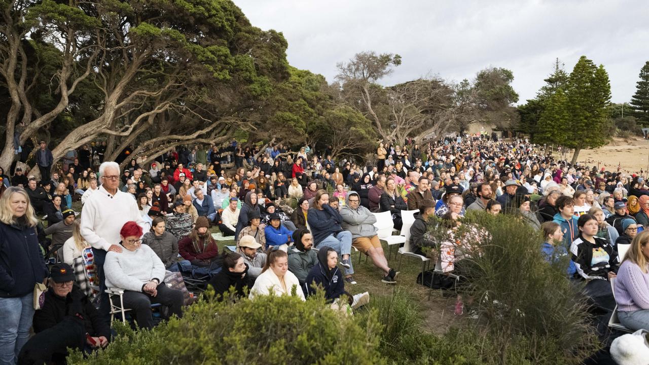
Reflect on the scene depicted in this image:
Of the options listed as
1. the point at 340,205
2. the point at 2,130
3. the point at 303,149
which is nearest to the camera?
the point at 340,205

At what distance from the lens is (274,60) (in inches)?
781

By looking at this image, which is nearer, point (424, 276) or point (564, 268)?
point (564, 268)

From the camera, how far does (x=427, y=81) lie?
35938 millimetres

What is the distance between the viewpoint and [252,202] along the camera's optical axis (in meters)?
8.13

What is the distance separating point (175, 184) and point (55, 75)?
6.91m

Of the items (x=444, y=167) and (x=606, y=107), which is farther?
(x=606, y=107)

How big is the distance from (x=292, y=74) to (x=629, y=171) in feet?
95.2

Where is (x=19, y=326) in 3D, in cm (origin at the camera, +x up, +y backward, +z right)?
(-110, -344, -233)

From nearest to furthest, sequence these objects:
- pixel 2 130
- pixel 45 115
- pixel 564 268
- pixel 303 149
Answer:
pixel 564 268 < pixel 45 115 < pixel 2 130 < pixel 303 149

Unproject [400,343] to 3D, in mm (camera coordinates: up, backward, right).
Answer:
(-1330, -3703, 624)

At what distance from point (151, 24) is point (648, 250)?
51.5 ft

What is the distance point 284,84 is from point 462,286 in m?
18.1

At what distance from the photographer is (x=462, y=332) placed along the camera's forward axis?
145 inches

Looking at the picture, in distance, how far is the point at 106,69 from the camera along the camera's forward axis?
17359 millimetres

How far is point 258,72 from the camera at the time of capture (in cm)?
1873

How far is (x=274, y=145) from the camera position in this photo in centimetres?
2380

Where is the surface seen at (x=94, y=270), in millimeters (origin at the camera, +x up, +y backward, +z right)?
(-932, -4762, -2435)

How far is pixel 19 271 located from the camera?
10.8 ft

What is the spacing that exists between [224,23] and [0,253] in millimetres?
14519

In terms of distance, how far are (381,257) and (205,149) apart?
54.9 ft

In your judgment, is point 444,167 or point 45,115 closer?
point 45,115

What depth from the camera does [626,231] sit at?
667 cm
